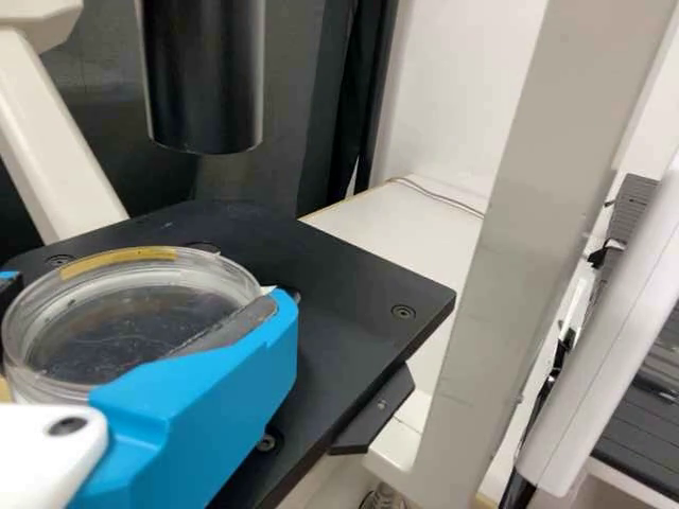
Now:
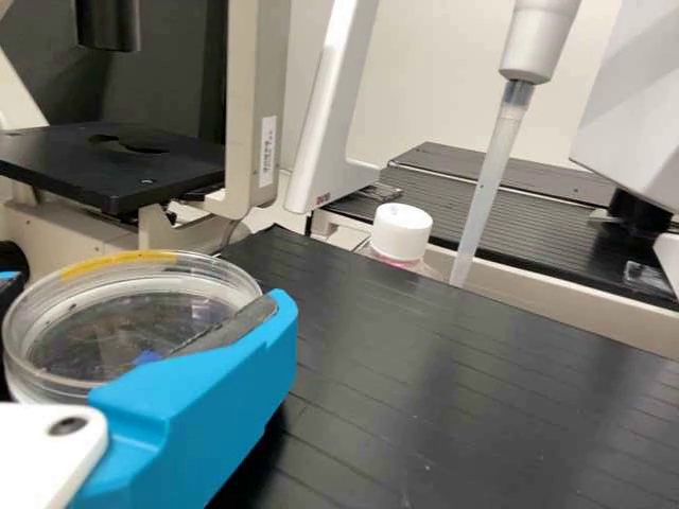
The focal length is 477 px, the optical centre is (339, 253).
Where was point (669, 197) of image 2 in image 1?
out of view
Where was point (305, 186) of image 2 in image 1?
[580, 458]
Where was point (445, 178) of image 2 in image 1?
out of view
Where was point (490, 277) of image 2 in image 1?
out of view
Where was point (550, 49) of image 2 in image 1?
out of view
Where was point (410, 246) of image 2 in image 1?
out of view
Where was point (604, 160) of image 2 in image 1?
out of view
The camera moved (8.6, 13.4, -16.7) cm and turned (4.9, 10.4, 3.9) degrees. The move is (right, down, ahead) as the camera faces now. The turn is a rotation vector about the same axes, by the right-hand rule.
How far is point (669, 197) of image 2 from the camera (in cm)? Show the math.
Match in image 1: out of view, so can't triangulate
Depth ≈ 35.4 cm
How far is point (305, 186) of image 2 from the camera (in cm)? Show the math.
Match in image 1: (580, 458)
Lens distortion: small
Corrected for the turn = (580, 458) rotated by (-4.9, -10.4, -3.9) degrees = (500, 477)
Parallax in y = 477 − 186 = 291 px
Pixels from centre = 477 − 253 = 224 px
Depth = (focal length × move down − pixels from centre × move ahead) ÷ parallax = (477 × 13.4 − 224 × (-16.7)) ÷ 291 = (6391.8 − (-3740.8)) ÷ 291 = 10132.6 ÷ 291 = 34.8 cm
